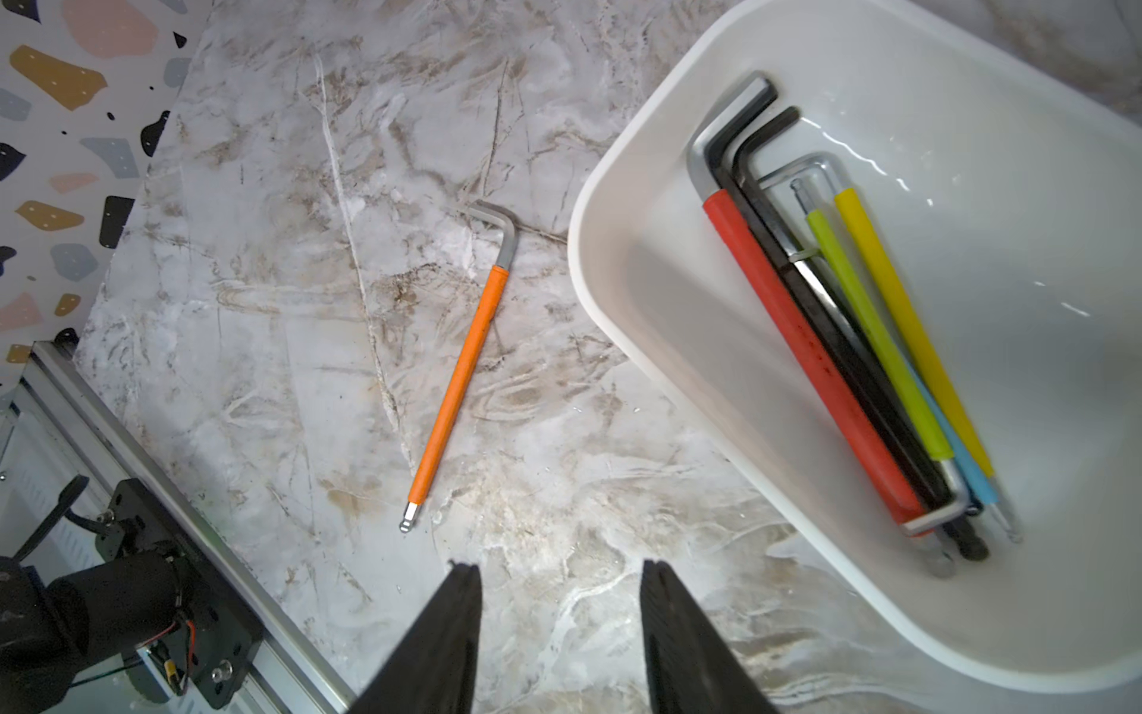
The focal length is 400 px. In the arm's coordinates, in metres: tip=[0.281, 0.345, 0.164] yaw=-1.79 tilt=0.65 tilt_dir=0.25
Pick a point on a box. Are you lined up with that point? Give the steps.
Box: at (593, 277)
Where the gripper would land if lowered straight down: (647, 477)
Gap right in the picture ≈ -0.017 m
Gap up in the picture ≈ 0.095 m
Picture right, in the arm's axes = (cos(yaw), sin(yaw)) = (cos(-1.79), sin(-1.79)) = (-0.217, -0.976)
Picture up, in the arm's axes = (-sin(yaw), cos(yaw)) = (0.976, -0.217)
Move = gap right × picture right + gap up × picture up = -0.017 × (-0.217, -0.976) + 0.095 × (0.976, -0.217) = (0.096, -0.004) m
New position = tip + move = (0.281, 0.345) + (0.096, -0.004) = (0.377, 0.341) m
Length of the move = √(0.096² + (-0.004)²) = 0.096 m
Lined up (within 0.02 m)? 0.096 ≥ 0.02, so no
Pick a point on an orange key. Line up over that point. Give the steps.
Orange key: at (460, 378)
Where the gripper would land if lowered straight down: (647, 477)
Gap right in the picture ≈ -0.119 m
Gap up in the picture ≈ 0.053 m
Picture right, in the arm's axes = (cos(yaw), sin(yaw)) = (cos(-1.79), sin(-1.79)) = (-0.217, -0.976)
Picture up, in the arm's axes = (-sin(yaw), cos(yaw)) = (0.976, -0.217)
Move = gap right × picture right + gap up × picture up = -0.119 × (-0.217, -0.976) + 0.053 × (0.976, -0.217) = (0.078, 0.105) m
New position = tip + move = (0.281, 0.345) + (0.078, 0.105) = (0.359, 0.450) m
Length of the move = √(0.078² + 0.105²) = 0.131 m
Already lined up (within 0.02 m)? 0.131 ≥ 0.02, so no
